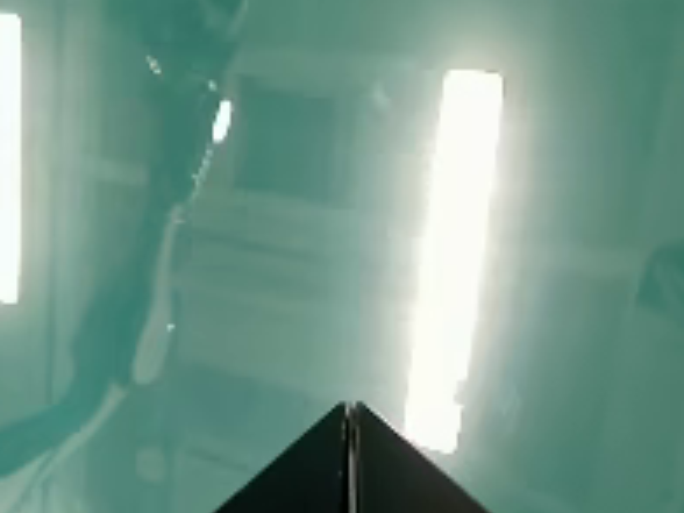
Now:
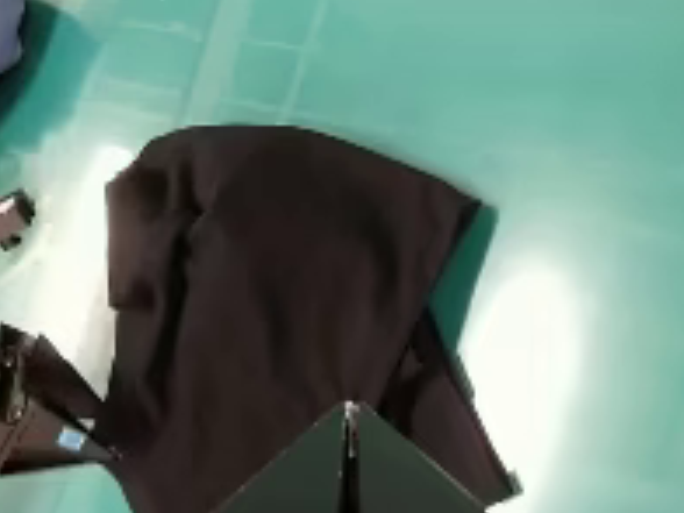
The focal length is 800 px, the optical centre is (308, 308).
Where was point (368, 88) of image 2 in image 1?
out of view
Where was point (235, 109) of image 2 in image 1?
out of view
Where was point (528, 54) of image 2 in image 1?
out of view
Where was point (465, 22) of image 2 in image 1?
out of view
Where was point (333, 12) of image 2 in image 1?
out of view
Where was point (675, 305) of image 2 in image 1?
[511, 60]
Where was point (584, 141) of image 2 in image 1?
out of view
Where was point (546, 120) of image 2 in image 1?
out of view
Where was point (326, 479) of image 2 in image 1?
on the gripper
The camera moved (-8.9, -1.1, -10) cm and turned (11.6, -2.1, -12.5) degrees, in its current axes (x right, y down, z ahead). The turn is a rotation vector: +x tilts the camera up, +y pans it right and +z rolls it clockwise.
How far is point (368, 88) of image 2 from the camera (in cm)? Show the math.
Match in image 1: out of view, so can't triangulate
Depth by eye: about 54.9 cm
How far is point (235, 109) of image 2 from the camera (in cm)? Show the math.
Match in image 1: out of view, so can't triangulate
Depth by eye: about 61.1 cm
